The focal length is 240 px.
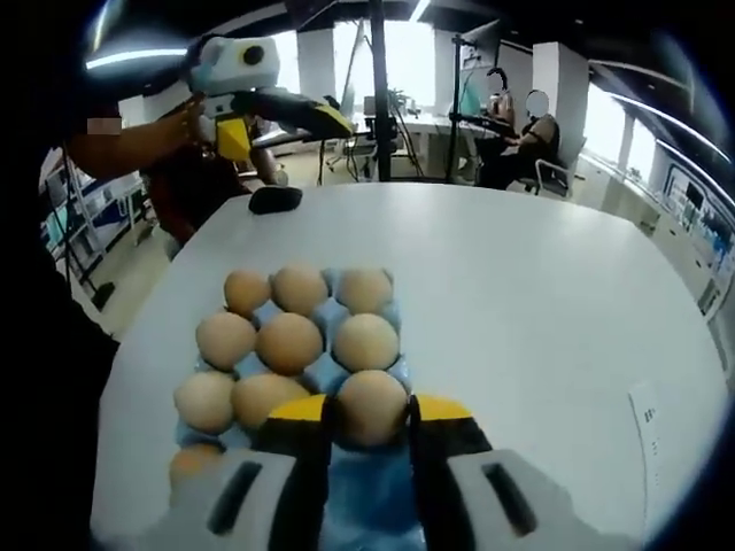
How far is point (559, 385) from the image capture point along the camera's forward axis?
0.466 ft

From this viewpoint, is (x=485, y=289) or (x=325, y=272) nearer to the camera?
(x=325, y=272)

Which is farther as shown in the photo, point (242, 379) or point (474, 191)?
point (474, 191)

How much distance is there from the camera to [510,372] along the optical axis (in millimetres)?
159

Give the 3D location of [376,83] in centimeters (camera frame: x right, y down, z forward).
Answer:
(1.3, -49.7, 45.0)

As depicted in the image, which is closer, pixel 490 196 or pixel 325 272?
pixel 325 272

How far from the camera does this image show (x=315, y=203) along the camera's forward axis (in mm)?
385

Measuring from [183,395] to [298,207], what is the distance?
0.342 meters

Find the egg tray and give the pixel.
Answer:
(370, 491)

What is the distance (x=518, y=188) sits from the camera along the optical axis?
161.6 centimetres

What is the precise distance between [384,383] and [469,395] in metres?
0.083

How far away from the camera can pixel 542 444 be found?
110mm

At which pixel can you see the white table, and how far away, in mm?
(540,310), 202 mm

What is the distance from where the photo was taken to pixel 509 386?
151 mm

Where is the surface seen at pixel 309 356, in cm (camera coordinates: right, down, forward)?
(-3.6, 4.3, 13.3)

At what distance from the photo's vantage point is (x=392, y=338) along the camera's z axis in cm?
13.5

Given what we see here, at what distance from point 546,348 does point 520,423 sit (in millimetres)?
78

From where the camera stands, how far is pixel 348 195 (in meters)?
0.402

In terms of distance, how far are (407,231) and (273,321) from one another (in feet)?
0.727
